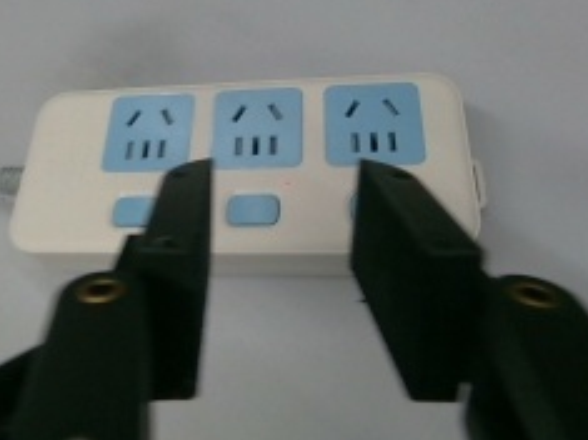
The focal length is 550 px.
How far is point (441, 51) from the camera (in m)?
0.24
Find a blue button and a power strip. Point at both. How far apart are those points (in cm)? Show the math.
Blue button: pixel (253, 208), depth ~ 18.7 cm
Power strip: pixel (286, 133), depth ~ 19.8 cm
Offset across the image ~ 2.9 cm
Depth offset = 19.8 - 18.7 = 1.1 cm
Distance = sqrt(offset across the image**2 + depth offset**2) = sqrt(2.9**2 + 1.1**2) = 3.1 cm
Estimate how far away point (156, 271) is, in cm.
7.6
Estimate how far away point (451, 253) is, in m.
0.07
